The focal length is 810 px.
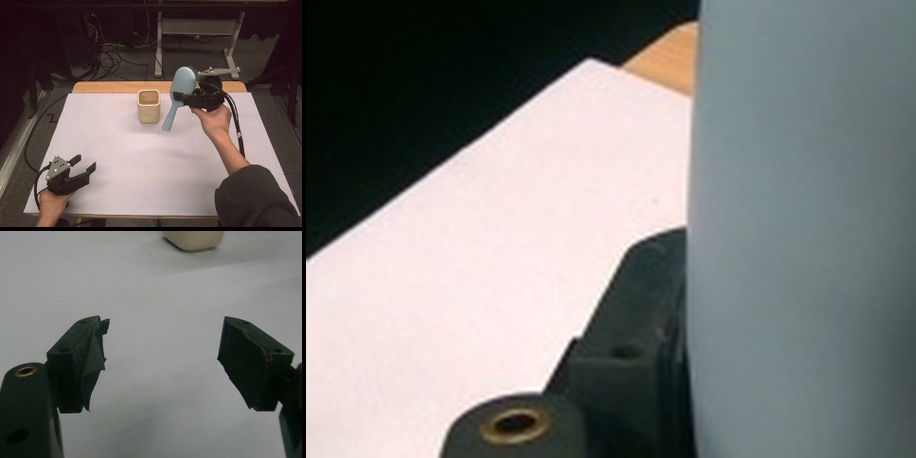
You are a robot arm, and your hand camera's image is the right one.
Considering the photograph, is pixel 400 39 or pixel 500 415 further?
pixel 400 39

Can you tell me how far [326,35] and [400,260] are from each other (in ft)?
2.361

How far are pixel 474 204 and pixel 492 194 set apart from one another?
0.013 m

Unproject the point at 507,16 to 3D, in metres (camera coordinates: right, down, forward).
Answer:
(-0.149, -0.325, 1.317)

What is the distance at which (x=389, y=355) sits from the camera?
45.8 centimetres

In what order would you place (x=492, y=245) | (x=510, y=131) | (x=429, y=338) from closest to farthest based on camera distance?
(x=429, y=338) → (x=492, y=245) → (x=510, y=131)

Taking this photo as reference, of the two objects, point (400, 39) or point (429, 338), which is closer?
point (429, 338)

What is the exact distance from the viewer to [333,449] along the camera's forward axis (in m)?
0.421

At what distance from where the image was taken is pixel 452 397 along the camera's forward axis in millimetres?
419

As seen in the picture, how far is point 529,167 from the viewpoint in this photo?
54.4cm

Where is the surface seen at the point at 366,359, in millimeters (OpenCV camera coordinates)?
(-125, 71, 461)

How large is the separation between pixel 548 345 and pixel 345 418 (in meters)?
0.106

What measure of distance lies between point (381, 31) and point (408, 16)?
4.3 cm

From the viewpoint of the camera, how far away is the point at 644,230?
1.510 ft

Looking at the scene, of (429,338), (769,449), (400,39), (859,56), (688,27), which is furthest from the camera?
(400,39)

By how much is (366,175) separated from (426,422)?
2.898 ft

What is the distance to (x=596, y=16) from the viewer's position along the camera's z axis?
143.7 centimetres

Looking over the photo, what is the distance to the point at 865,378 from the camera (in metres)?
0.057

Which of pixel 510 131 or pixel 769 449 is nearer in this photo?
pixel 769 449

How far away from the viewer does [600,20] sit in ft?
4.732

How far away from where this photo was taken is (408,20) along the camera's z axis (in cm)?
121.1

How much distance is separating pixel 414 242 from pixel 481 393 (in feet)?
0.469

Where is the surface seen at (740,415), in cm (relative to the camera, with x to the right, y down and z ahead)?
(1.1, 1.6, 6.7)
